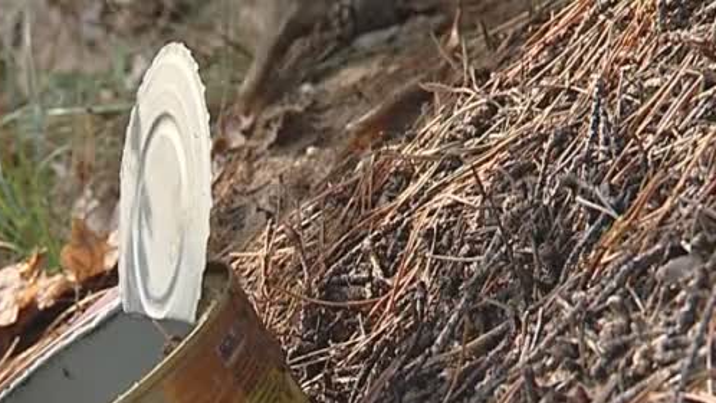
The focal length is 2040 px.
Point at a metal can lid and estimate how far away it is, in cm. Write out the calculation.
Location: (167, 190)
Opposite edges: (158, 317), (173, 43)
Span in pixels = sqrt((173 - 158)^2 + (317 - 43)^2) = 274 px
True span ≈ 7.6 cm
Distance from the camera = focal length * true span / span in pixels = 2040 * 7.6 / 274 = 56.6 cm
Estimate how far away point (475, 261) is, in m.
0.547
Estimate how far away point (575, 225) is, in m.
0.534
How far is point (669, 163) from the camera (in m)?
0.525
